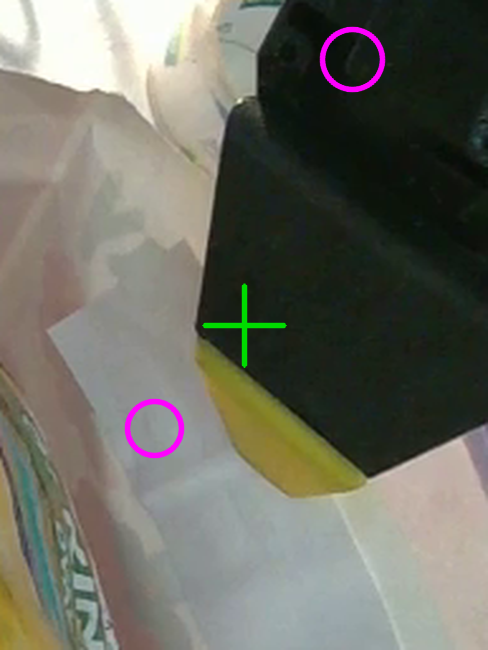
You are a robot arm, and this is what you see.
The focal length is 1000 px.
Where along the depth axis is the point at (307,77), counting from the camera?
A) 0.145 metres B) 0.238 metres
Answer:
A
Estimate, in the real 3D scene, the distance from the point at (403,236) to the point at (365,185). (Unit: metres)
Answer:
0.010 metres.
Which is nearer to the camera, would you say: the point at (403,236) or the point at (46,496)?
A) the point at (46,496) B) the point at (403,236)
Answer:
A
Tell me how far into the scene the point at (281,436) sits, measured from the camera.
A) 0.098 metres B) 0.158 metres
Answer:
B
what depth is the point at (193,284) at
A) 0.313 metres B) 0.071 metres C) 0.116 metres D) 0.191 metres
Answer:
D
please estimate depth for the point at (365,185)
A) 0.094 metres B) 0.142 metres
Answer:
B
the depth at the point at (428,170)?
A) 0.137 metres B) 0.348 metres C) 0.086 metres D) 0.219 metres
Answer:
A
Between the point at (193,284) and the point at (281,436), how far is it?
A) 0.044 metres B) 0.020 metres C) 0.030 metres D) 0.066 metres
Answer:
A
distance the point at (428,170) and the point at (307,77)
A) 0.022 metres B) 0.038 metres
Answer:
A
